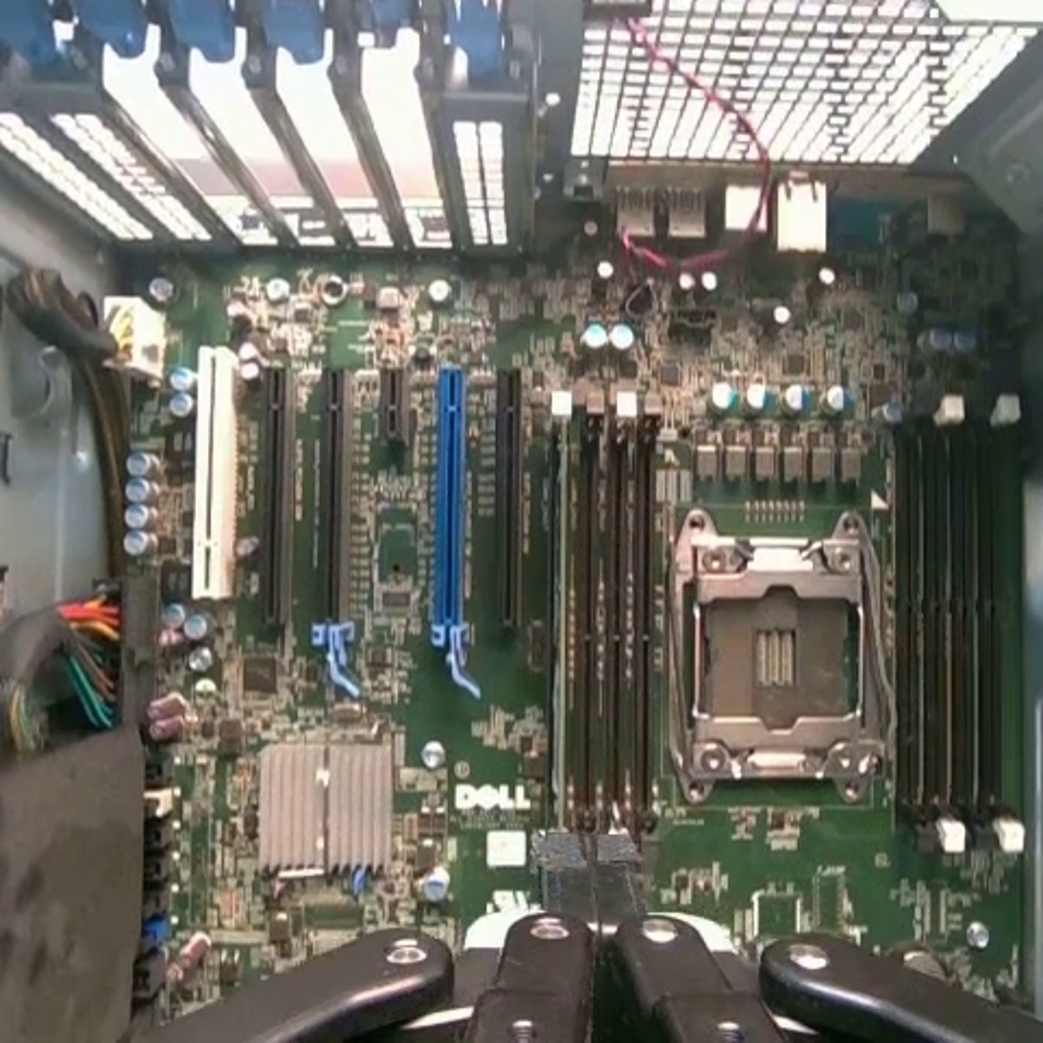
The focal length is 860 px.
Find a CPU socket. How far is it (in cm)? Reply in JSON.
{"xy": [772, 689], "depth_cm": 30.4}
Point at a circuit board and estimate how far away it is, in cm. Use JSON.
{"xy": [396, 672], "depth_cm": 30.4}
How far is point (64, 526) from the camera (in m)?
0.28
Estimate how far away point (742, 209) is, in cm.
28.4
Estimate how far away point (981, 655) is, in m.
0.31
